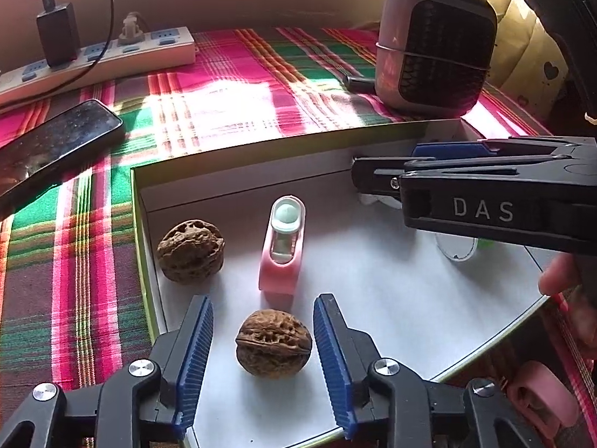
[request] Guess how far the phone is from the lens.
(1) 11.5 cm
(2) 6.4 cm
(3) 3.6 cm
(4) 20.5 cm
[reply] 4
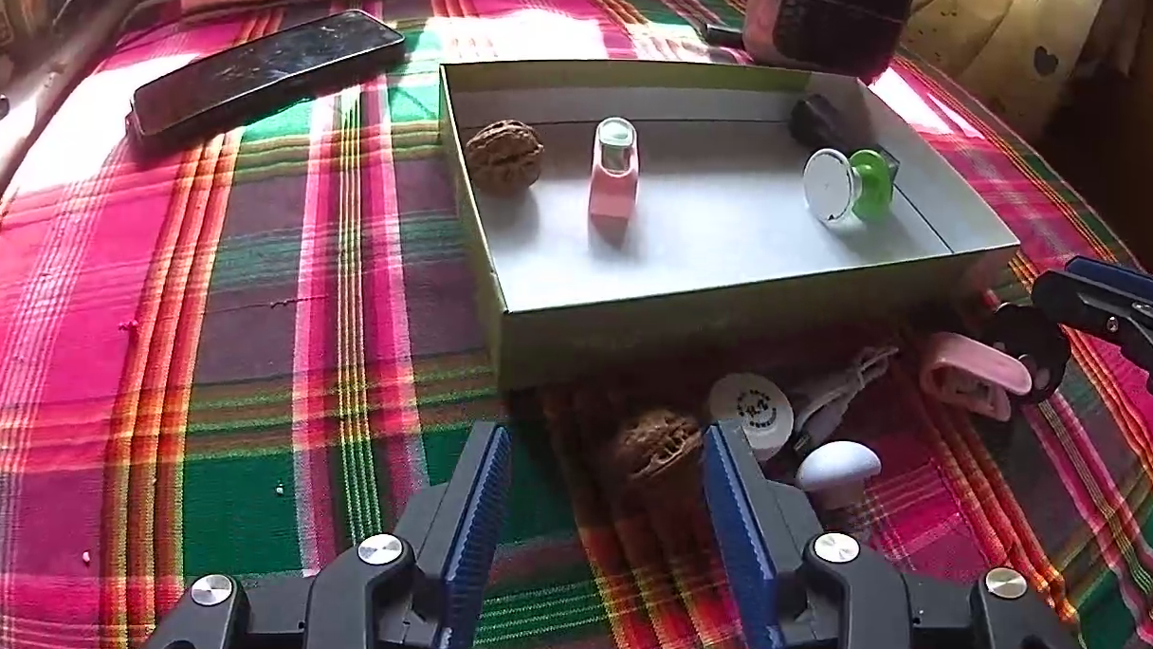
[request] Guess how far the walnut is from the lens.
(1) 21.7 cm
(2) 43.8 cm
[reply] 1
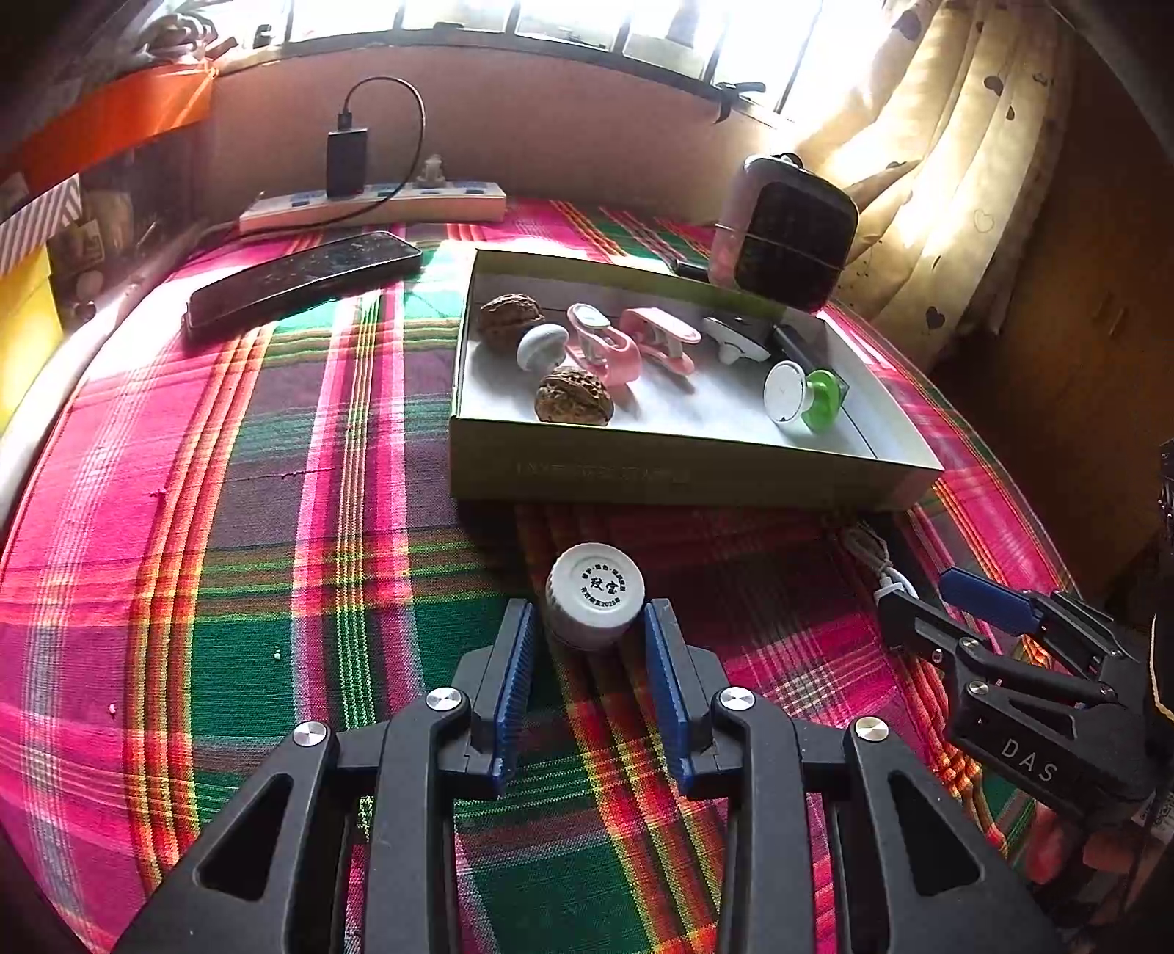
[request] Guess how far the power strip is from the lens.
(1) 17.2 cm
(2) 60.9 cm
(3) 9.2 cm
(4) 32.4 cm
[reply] 4
